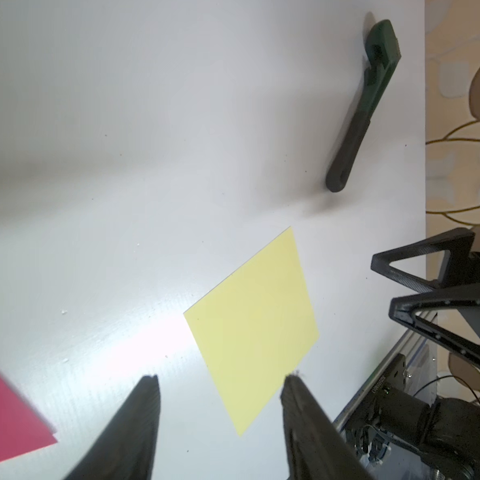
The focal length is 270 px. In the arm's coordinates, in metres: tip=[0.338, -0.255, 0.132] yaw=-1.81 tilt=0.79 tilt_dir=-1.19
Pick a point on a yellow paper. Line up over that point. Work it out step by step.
Yellow paper: pixel (254, 326)
Going straight down, the gripper lands at: (115, 310)
Gap right in the picture ≈ 0.131 m
Gap up in the picture ≈ -0.041 m
Picture right, in the arm's axes = (cos(yaw), sin(yaw)) = (cos(-1.81), sin(-1.81)) = (-0.237, -0.972)
Picture up, in the arm's axes = (-sin(yaw), cos(yaw)) = (0.972, -0.237)
Move = gap right * picture right + gap up * picture up = 0.131 * (-0.237, -0.972) + (-0.041) * (0.972, -0.237) = (-0.071, -0.118) m
Target = tip + move = (0.338, -0.255) + (-0.071, -0.118) = (0.267, -0.373) m
Distance to move = sqrt((-0.071)^2 + (-0.118)^2) = 0.138 m
Lined up before moving (within 0.02 m)? 0.138 >= 0.02, so no
